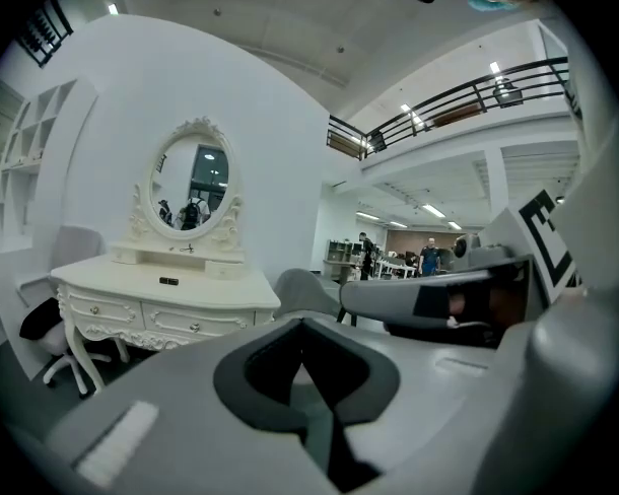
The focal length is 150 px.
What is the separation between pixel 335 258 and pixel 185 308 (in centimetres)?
441.0

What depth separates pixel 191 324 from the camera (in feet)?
1.320

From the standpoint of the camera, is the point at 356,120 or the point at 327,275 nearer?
the point at 356,120

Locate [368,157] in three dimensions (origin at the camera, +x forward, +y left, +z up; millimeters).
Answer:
(3115, -1383, 2070)

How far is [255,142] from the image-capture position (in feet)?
2.660

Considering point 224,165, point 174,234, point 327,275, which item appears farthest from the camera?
point 327,275

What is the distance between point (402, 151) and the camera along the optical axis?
219.2cm

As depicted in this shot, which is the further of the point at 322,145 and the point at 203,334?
the point at 322,145

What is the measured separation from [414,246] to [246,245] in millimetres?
5530

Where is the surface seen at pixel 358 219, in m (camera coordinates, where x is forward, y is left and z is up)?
(4.781, -1.591, 0.900)

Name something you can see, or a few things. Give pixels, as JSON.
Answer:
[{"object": "vanity", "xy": [162, 302]}]

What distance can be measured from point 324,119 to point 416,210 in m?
4.860

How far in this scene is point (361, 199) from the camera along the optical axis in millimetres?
4779

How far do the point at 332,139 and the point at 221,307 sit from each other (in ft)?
12.850

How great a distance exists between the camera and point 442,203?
12.639 feet

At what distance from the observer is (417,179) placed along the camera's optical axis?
3012 mm

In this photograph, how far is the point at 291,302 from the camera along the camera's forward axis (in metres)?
0.924

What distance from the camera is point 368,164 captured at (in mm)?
3154
